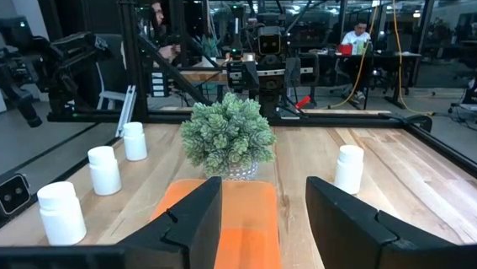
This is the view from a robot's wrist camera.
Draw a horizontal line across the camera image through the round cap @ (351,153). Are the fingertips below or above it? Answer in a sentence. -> The fingertips appear below the round cap @ (351,153) in the camera image.
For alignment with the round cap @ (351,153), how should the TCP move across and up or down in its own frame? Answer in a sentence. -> Move 15.5 centimeters to the right and 10.5 centimeters down.
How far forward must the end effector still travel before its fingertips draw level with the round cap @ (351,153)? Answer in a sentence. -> The round cap @ (351,153) is 29.7 centimeters ahead.
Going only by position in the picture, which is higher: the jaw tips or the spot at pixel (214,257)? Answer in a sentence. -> The jaw tips are higher in the picture.
